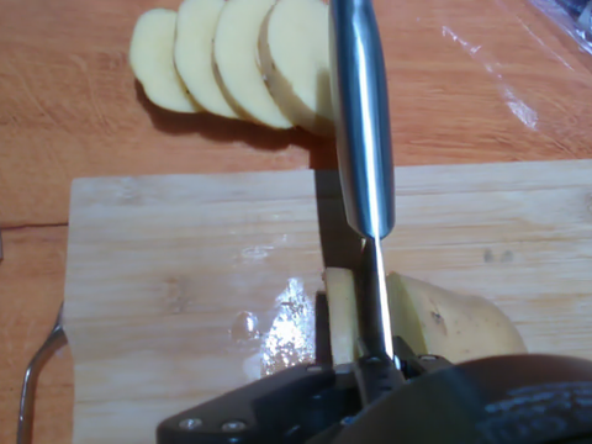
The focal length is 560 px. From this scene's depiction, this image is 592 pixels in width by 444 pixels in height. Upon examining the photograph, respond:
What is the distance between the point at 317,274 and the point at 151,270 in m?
0.083

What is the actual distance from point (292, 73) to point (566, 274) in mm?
173

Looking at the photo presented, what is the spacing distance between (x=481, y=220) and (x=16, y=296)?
0.244 metres

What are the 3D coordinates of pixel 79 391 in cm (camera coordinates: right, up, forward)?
(-10.0, -7.9, 25.7)

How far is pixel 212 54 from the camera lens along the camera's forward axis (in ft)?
0.969

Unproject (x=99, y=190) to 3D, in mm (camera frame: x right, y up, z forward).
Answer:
(-102, 16, 287)

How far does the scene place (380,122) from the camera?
0.190 meters

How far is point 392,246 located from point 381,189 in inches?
4.09

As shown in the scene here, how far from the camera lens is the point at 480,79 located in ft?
1.112

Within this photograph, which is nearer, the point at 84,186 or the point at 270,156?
the point at 84,186

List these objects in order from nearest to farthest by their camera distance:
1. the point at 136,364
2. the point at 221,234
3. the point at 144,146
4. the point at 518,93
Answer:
the point at 136,364
the point at 221,234
the point at 144,146
the point at 518,93

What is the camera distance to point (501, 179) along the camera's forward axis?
30.0cm

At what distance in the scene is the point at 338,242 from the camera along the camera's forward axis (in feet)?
0.938

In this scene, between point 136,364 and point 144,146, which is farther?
point 144,146

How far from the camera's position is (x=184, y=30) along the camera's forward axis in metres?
0.300

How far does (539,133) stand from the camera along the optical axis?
33.0 centimetres

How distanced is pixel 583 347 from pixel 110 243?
239 mm

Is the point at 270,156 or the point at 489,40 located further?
the point at 489,40

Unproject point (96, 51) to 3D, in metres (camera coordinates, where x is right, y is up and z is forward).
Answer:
(-0.119, 0.102, 0.331)

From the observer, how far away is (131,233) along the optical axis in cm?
28.1

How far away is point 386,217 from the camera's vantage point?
0.615 ft

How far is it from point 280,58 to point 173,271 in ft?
0.402

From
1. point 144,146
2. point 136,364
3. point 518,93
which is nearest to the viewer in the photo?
point 136,364
